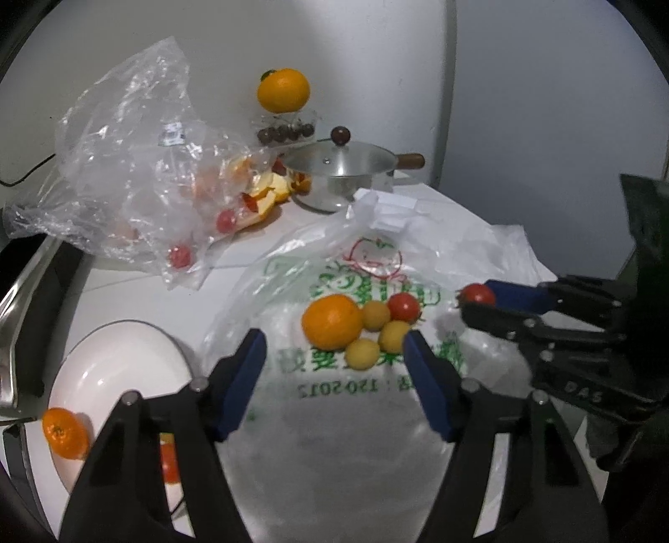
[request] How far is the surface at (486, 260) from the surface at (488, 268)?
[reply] 20 mm
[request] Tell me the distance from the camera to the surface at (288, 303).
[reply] I'd say 217 mm.
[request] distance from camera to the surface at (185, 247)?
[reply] That's 252 mm.
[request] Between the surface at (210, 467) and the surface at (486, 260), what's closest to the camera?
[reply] The surface at (210, 467) is nearer.
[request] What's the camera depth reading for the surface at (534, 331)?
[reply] Close to 98 mm.
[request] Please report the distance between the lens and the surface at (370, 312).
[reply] Around 195 mm.
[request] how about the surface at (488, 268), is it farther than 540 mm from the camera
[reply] No.
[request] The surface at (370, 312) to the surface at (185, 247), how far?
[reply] The distance is about 211 mm.
